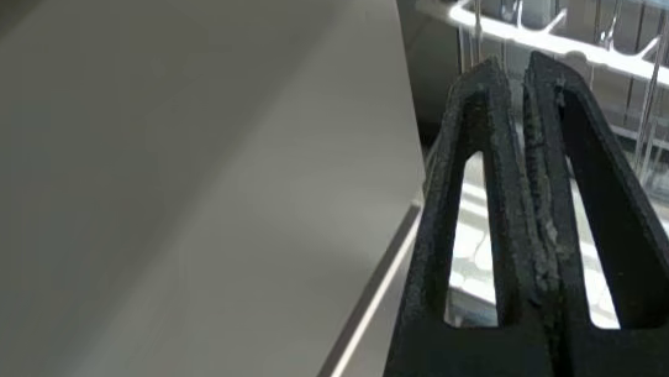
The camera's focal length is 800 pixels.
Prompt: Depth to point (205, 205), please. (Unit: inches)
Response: 13.1

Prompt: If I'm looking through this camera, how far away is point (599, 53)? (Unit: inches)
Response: 21.1

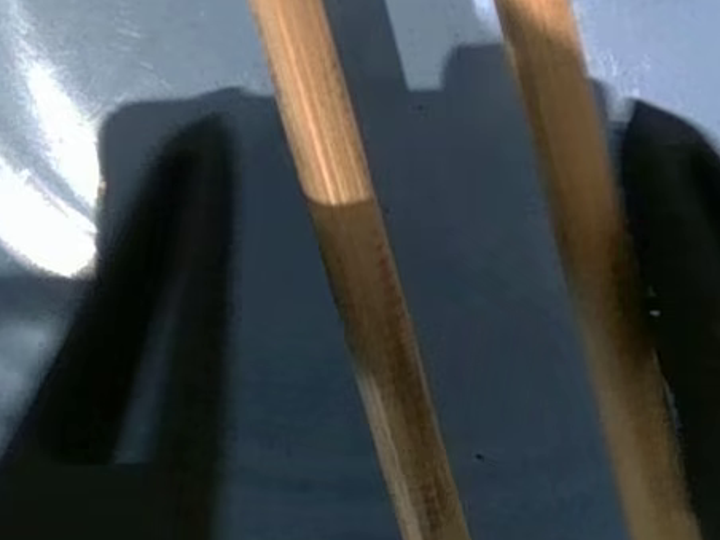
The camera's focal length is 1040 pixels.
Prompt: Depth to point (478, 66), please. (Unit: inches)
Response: 5.2

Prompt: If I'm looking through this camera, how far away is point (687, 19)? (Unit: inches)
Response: 5.4

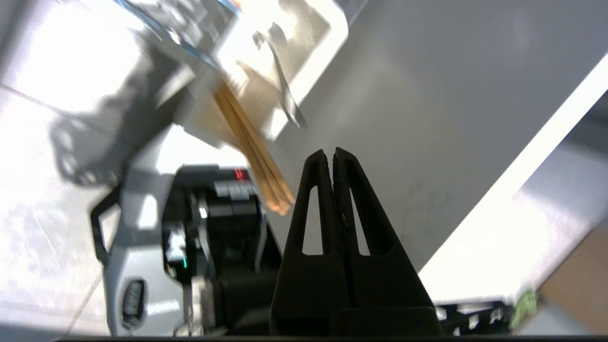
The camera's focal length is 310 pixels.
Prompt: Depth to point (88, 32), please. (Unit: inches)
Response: 26.8

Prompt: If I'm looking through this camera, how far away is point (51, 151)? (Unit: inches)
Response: 30.6

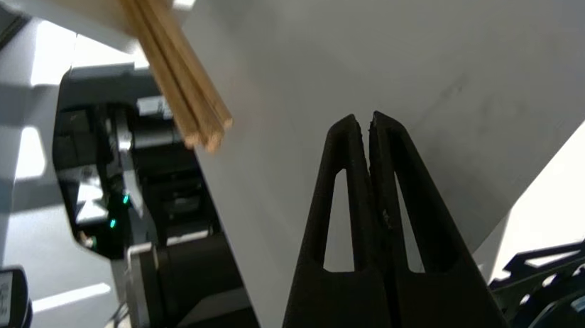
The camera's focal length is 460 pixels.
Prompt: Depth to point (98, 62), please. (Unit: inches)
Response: 21.8

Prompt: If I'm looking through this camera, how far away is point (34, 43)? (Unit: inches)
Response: 20.3

